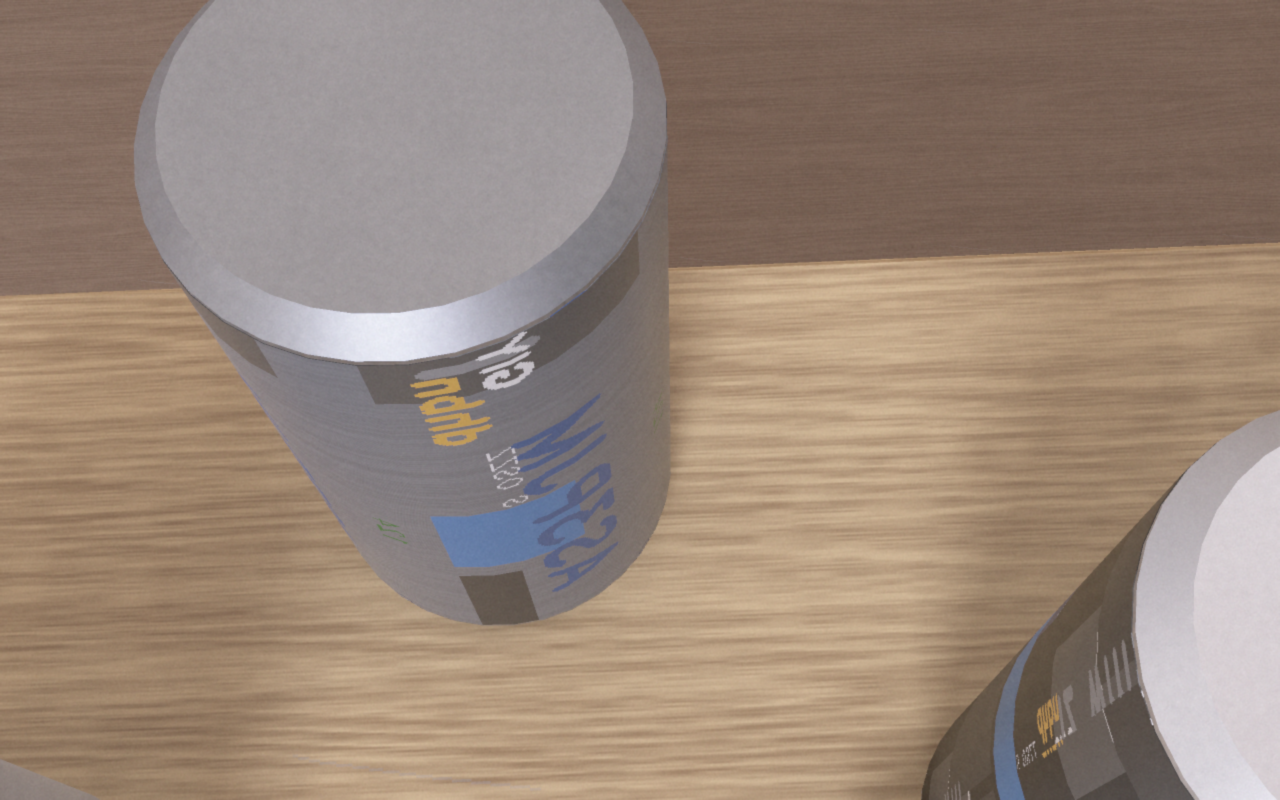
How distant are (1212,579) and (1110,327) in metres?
0.170

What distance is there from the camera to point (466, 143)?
16.3 centimetres

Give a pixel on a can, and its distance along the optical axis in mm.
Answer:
(435, 274), 156 mm

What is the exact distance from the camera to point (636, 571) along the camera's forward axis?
26.8cm

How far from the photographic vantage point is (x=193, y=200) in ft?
0.528

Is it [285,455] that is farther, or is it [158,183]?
[285,455]

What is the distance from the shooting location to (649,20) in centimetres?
113.4

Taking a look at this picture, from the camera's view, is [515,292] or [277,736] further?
[277,736]

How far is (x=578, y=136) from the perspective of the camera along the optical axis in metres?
0.163

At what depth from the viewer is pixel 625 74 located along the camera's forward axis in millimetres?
167

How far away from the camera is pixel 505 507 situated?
7.99 inches

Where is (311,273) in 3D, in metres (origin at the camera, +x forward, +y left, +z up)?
(0.156, 0.037, 0.014)

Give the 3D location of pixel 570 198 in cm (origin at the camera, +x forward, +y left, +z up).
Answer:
(16.0, 0.8, 2.3)

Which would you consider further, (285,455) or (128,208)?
(128,208)

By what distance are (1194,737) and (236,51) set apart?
13.2 cm

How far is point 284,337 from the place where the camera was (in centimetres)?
15.7

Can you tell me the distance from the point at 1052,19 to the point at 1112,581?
1.077m

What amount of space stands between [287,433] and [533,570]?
55 millimetres
